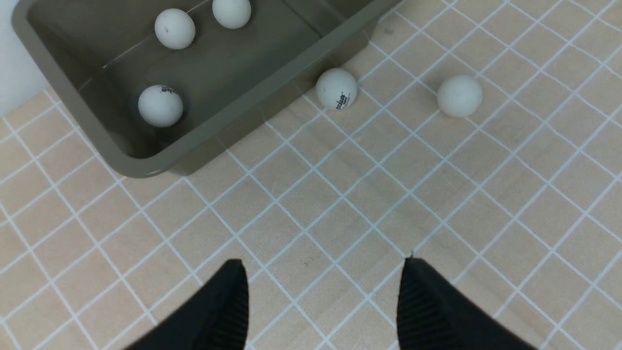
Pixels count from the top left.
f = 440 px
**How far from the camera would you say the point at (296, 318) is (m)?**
0.365 metres

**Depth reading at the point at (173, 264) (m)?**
0.387 metres

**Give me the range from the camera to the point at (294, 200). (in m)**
0.405 metres

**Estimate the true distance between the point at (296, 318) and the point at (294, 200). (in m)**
0.104 metres

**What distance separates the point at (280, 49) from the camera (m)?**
0.467 metres

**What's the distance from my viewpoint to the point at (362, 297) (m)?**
0.369 metres

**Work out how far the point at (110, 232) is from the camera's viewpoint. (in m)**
0.400 metres

